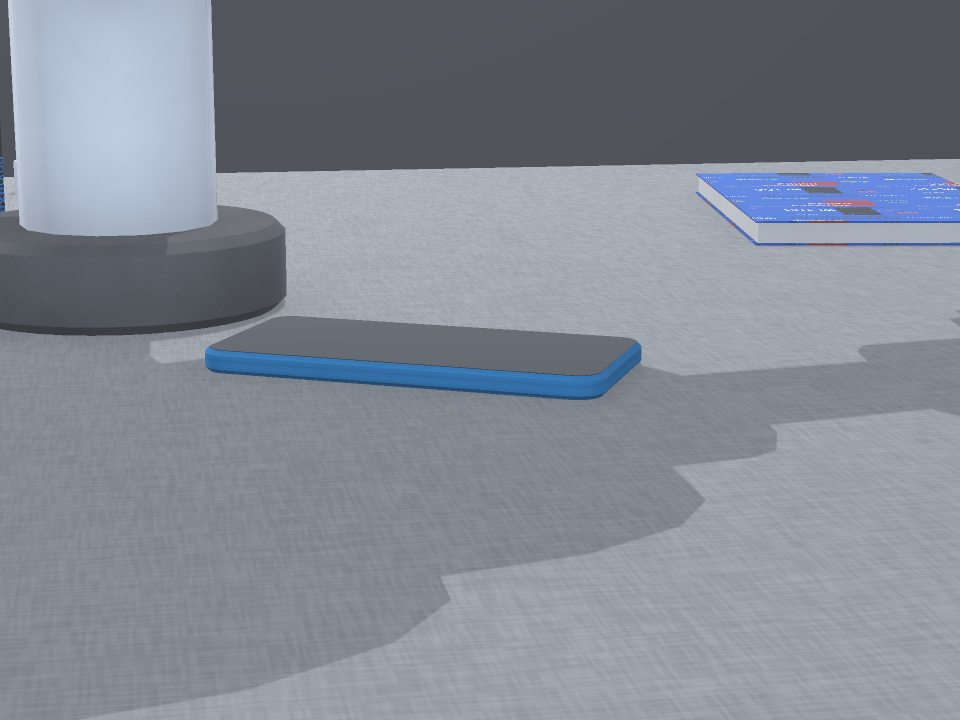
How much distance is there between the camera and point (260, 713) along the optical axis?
1.132 feet

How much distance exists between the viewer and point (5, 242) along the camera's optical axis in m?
0.698

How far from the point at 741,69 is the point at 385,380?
919mm

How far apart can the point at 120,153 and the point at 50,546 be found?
29.4 centimetres

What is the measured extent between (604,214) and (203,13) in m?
0.367

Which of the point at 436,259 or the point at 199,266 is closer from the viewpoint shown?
the point at 199,266

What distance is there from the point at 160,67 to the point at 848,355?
0.940 feet

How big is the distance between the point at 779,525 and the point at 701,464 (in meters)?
0.059

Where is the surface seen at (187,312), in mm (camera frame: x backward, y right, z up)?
(-701, -113, 18)

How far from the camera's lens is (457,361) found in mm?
613

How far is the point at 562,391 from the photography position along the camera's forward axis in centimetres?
59.3

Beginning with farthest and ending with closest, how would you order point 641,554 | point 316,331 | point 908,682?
point 316,331 → point 641,554 → point 908,682

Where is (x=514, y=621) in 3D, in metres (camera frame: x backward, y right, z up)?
(-0.394, 0.007, -0.057)

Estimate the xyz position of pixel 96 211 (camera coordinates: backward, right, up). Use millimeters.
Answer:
(-710, -150, 58)

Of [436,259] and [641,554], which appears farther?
[436,259]

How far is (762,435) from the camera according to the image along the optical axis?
1.805 ft

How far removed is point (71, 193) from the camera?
28.00 inches

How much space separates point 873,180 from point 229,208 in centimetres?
46.2

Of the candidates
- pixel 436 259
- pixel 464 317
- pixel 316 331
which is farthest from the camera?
pixel 436 259

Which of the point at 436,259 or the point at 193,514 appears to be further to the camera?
the point at 436,259

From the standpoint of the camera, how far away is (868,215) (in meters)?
0.942

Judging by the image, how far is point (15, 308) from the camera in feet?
2.286

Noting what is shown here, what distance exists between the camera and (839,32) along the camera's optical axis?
4.833 ft
